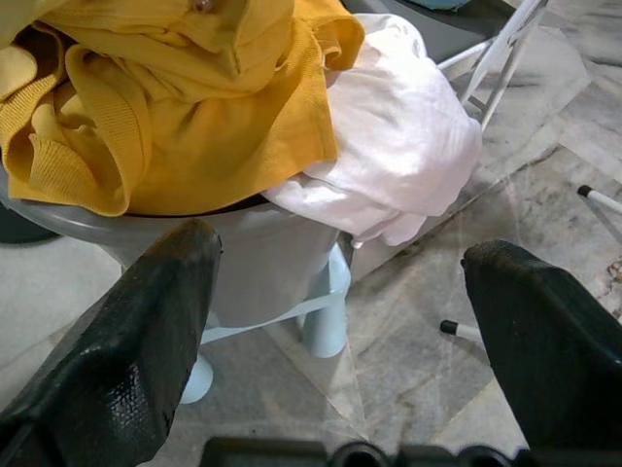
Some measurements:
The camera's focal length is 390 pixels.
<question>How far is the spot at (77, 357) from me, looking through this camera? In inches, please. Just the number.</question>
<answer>2.2</answer>
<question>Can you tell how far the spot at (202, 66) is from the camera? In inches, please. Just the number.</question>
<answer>7.3</answer>
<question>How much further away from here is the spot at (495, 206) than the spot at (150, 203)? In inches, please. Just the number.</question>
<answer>29.9</answer>
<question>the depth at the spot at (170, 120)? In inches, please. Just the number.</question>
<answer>8.1</answer>
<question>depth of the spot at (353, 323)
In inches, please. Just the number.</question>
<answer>32.0</answer>
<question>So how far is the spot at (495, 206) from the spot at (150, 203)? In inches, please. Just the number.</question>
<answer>36.8</answer>
